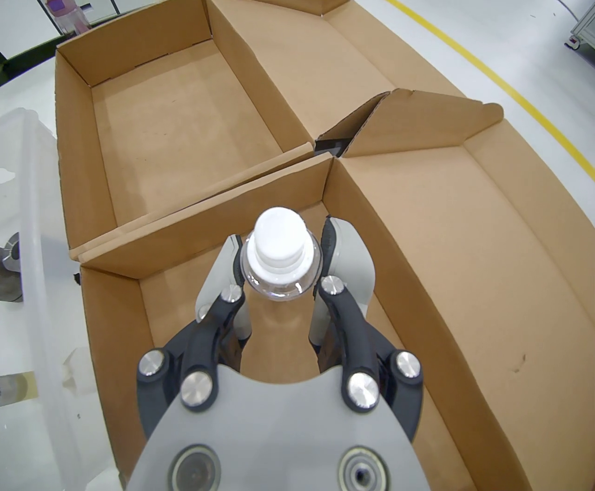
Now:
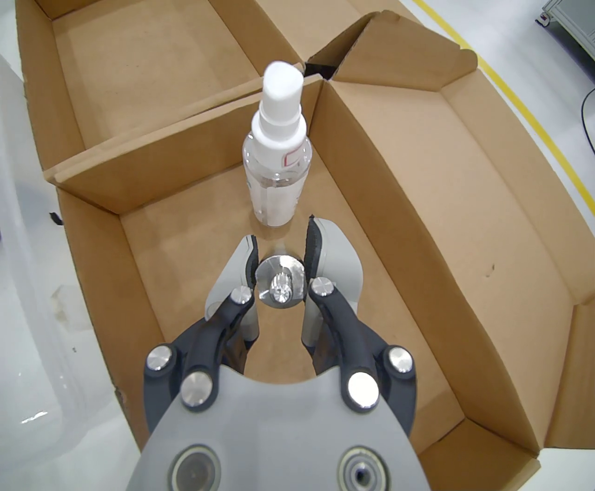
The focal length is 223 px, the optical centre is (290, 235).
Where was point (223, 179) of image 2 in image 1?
hidden
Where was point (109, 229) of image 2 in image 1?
[128, 298]
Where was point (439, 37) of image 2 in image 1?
[458, 100]
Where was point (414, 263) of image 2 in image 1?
[433, 351]
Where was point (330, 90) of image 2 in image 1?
[340, 168]
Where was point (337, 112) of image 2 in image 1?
[348, 187]
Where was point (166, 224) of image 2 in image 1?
[181, 290]
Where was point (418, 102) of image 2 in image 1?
[437, 164]
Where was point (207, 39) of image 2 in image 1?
[229, 106]
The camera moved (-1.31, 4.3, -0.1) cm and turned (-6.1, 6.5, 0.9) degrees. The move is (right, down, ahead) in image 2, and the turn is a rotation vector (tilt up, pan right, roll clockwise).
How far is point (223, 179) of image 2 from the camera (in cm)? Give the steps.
Same point in image 1: hidden, so can't triangulate
Estimated depth ≈ 22.2 cm
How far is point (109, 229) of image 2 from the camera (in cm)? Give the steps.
Same point in image 1: (128, 298)
Lens distortion: small
Corrected for the turn = (128, 298) rotated by (6.1, -6.5, -0.9) degrees = (92, 281)
Shift in y = 281 - 229 = 52 px
Pixels from centre = 281 - 235 = 46 px
Depth = (focal length · move down - pixels from centre · move ahead) / shift = (223 · 4.3 - 46 · (-0.1)) / 52 = (958.9 - (-4.6)) / 52 = 963.5 / 52 = 18.5 cm
